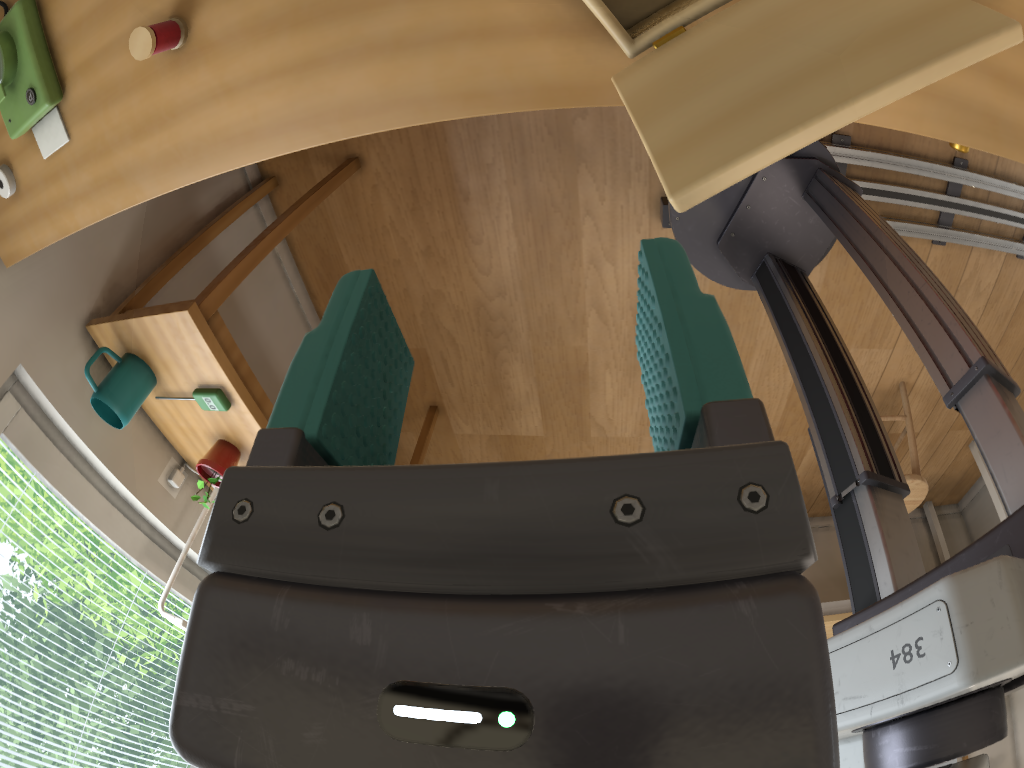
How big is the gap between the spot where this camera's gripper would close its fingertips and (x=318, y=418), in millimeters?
62

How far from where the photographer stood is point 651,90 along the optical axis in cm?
18.0

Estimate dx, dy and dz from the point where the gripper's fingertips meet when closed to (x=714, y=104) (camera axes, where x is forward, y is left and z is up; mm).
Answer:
(14, -73, 80)

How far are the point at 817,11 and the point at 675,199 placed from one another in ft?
0.40

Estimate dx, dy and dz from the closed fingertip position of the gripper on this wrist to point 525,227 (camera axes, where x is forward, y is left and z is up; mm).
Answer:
(1206, -38, 426)

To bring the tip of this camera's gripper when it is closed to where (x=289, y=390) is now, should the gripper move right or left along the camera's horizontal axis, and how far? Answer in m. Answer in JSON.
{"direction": "left", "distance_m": 0.047}

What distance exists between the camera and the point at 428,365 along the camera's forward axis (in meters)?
1.78

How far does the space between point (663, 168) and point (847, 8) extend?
11.5 centimetres

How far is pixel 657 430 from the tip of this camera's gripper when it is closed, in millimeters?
51

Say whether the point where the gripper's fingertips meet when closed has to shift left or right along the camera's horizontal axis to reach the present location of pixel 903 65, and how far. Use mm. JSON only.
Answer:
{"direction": "right", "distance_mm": 118}

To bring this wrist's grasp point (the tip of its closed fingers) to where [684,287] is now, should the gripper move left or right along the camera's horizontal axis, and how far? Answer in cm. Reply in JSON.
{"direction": "right", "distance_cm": 3.6}

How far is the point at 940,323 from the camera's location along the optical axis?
1.561 ft

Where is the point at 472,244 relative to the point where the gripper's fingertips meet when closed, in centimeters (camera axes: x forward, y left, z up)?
(127.0, 11.8, 39.4)

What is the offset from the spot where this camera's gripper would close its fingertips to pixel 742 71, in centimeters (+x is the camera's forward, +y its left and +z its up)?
(1.3, -8.7, 9.7)

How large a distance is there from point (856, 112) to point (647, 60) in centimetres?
13.2

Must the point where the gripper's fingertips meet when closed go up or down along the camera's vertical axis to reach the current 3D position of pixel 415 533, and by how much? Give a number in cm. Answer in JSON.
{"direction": "down", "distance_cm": 4.2}

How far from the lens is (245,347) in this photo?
130.8 centimetres

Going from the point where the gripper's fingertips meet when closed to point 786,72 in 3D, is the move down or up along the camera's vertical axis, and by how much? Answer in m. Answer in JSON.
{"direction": "up", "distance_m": 0.087}

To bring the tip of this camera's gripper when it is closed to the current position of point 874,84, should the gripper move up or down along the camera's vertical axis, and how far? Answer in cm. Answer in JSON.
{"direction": "up", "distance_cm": 6.8}

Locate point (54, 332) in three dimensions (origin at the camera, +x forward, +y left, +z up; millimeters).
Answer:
(671, 932, 105)
